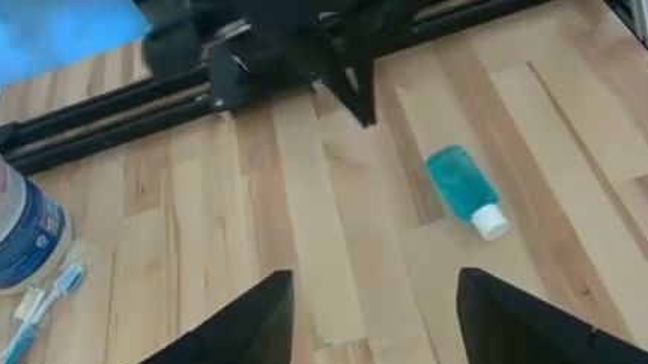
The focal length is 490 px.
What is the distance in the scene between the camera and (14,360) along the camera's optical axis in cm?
43.9

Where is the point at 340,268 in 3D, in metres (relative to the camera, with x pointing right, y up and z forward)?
(0.014, -0.073, 0.409)

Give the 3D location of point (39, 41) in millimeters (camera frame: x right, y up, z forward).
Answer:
(-1410, 696, 2470)

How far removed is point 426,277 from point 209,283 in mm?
191

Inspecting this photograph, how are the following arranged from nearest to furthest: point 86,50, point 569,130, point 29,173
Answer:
point 569,130 < point 29,173 < point 86,50

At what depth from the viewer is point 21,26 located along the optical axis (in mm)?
2609

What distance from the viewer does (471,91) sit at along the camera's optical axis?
0.48 meters

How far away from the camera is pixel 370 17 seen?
0.806 feet

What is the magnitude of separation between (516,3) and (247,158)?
1.081 ft

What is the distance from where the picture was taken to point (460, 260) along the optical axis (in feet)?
1.26

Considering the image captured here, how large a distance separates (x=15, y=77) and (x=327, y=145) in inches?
94.48

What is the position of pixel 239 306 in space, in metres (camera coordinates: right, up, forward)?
(-0.015, -0.022, 0.084)

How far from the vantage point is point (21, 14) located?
2684 mm

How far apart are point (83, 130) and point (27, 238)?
0.18 meters

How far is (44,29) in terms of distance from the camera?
2.52 m

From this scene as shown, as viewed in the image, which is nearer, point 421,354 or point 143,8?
point 421,354

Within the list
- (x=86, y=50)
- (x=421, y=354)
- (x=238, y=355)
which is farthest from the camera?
(x=86, y=50)

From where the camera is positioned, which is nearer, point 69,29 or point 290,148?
point 290,148

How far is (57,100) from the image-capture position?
64.7cm

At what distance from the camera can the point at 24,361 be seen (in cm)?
44.0

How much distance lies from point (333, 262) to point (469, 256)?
0.11 metres
